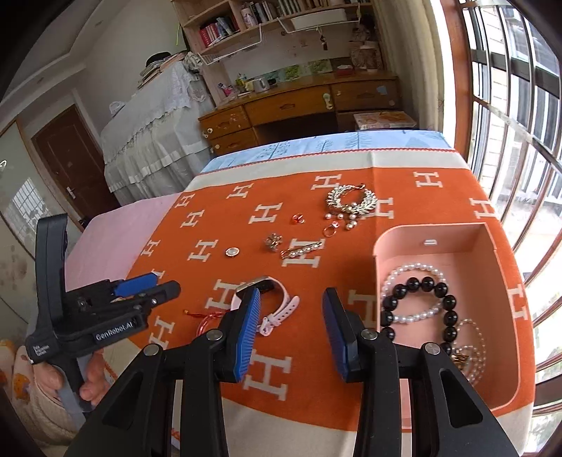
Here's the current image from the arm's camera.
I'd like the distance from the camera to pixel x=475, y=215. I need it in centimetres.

21.8cm.

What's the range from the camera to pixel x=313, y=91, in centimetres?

89.4cm.

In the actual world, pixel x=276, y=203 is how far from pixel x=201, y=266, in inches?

6.3in.

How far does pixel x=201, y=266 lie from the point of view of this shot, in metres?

0.310m.

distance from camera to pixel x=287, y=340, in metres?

0.201m.

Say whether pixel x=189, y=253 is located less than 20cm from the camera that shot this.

Nope.

